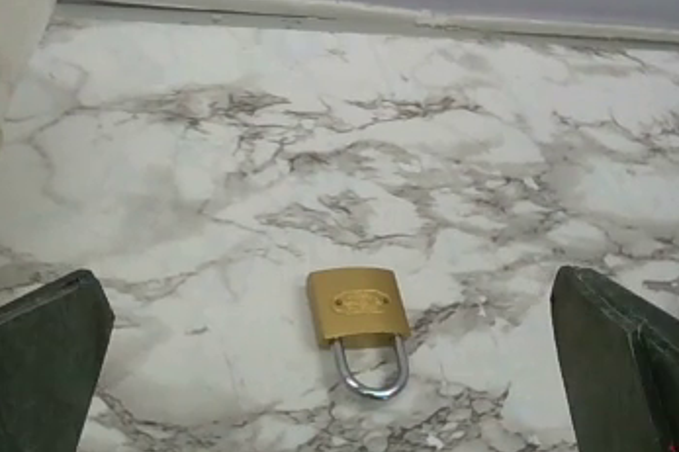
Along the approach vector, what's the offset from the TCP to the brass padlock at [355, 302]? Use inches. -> Roughly 5.0 in ahead of the tips.
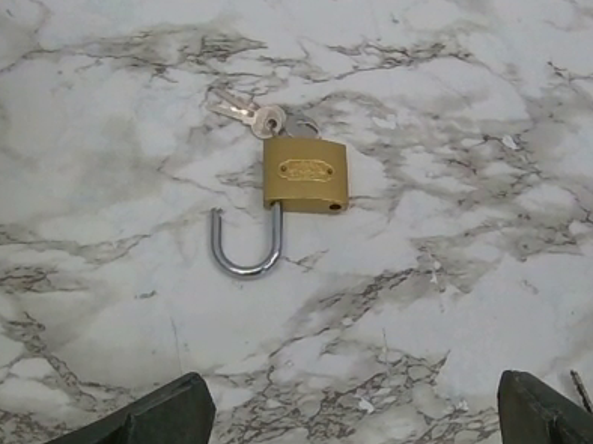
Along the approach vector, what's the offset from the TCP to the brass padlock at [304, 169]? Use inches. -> Roughly 7.6 in ahead of the tips.
